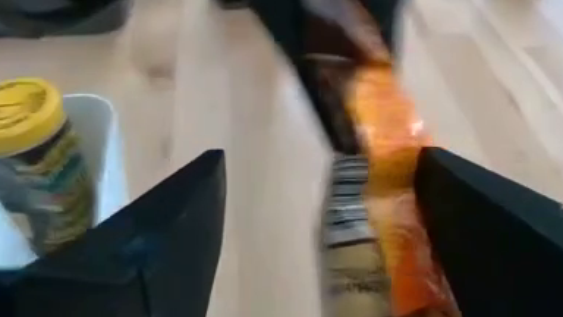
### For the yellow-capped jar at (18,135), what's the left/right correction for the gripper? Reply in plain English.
The arm's lateral step to align the jaws with the yellow-capped jar at (18,135) is 5.2 inches left.

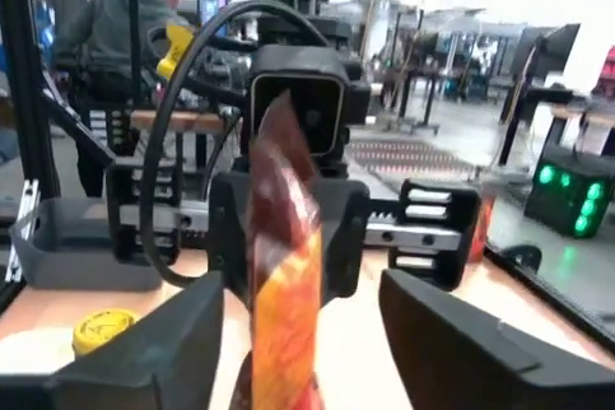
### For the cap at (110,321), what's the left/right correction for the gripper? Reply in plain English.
The arm's lateral step to align the jaws with the cap at (110,321) is 4.7 inches left.

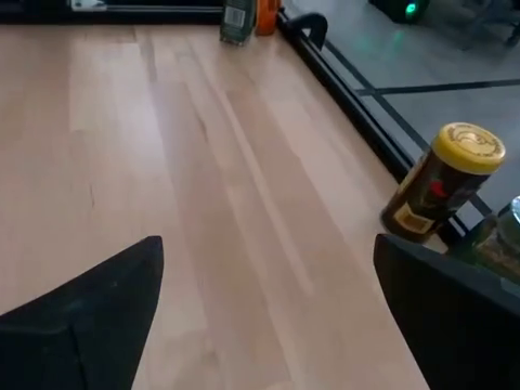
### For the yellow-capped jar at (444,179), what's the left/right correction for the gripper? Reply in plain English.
The arm's lateral step to align the jaws with the yellow-capped jar at (444,179) is 6.2 inches right.

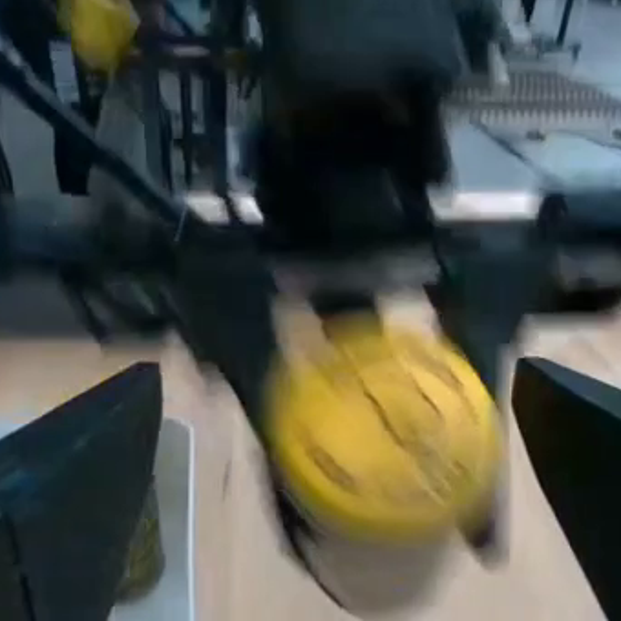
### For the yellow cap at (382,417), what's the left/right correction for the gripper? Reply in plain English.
The arm's lateral step to align the jaws with the yellow cap at (382,417) is 0.5 inches right.

